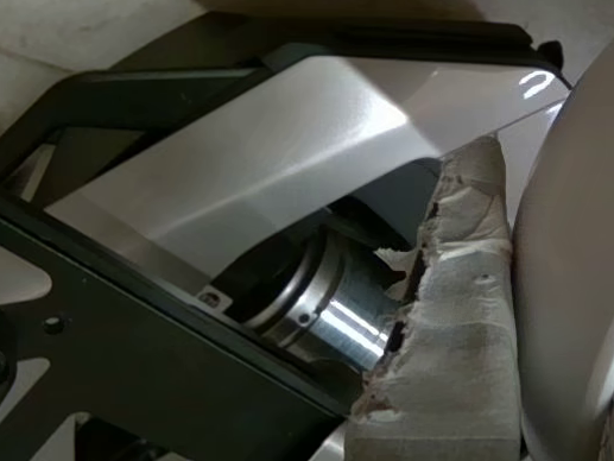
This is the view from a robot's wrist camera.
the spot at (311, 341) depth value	0.589 meters.
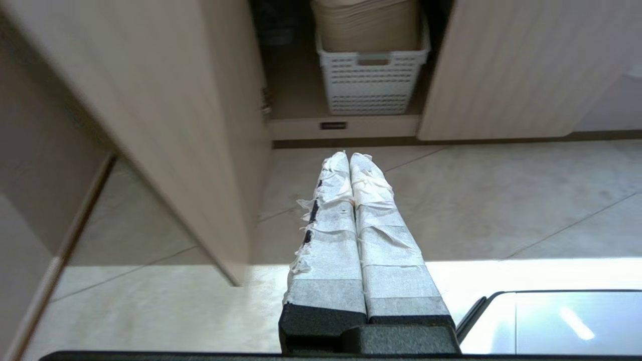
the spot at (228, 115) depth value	0.572 meters.
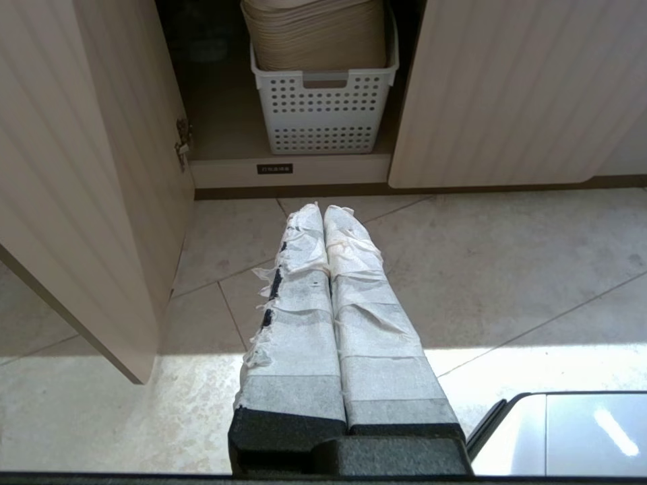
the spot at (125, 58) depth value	0.559 meters.
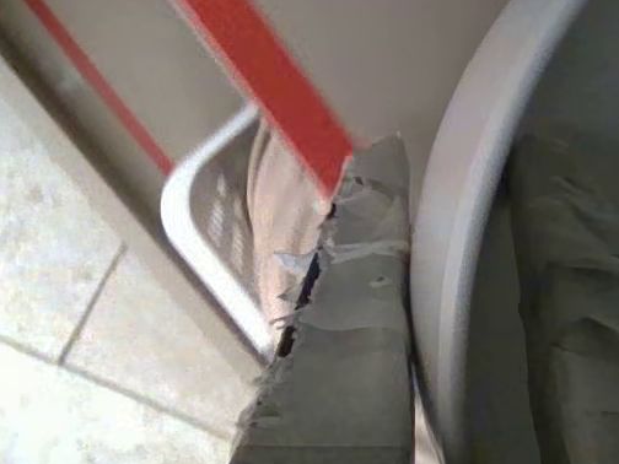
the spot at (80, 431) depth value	0.644 meters.
